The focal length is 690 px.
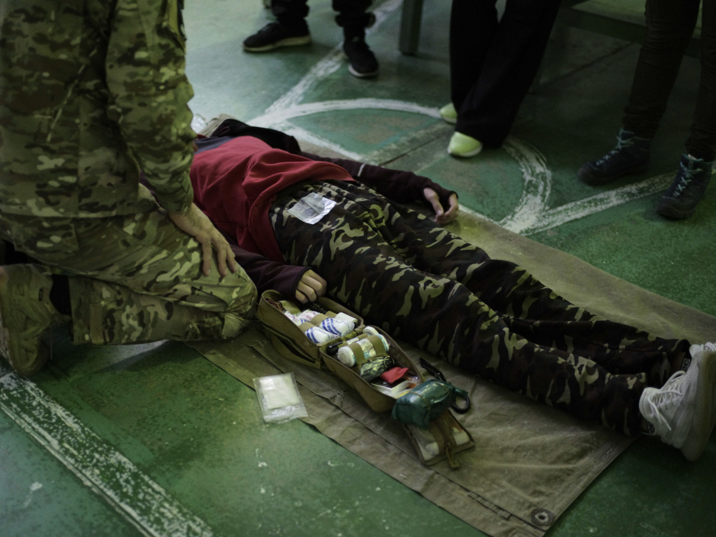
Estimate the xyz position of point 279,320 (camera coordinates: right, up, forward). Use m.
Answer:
(-0.22, -0.14, 1.91)

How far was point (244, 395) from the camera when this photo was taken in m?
1.83

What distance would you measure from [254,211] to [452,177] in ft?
3.74

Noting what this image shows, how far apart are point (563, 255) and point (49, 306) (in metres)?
1.66

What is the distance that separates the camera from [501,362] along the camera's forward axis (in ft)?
5.95

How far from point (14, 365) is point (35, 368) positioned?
0.18ft

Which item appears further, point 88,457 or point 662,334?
point 662,334

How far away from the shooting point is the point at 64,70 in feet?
4.69

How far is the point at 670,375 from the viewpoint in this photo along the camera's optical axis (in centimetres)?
175

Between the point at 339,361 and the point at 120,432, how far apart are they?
1.89 ft

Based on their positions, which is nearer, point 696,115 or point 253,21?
point 696,115

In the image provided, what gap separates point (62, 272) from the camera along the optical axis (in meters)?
1.78

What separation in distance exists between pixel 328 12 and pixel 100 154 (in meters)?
3.34

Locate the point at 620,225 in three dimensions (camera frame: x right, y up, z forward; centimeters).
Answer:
(101, 16, 267)

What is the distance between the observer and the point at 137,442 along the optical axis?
5.50ft

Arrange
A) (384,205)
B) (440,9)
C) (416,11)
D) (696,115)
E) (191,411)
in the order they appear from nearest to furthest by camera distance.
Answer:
(191,411) → (384,205) → (696,115) → (416,11) → (440,9)

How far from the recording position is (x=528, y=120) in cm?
340

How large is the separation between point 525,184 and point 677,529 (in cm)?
164

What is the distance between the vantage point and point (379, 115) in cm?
338

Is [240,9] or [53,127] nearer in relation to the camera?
[53,127]

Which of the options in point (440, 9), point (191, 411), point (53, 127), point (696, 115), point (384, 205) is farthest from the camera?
point (440, 9)

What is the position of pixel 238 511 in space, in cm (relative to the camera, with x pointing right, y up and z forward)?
(-27, -54, 153)

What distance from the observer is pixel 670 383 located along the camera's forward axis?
166cm
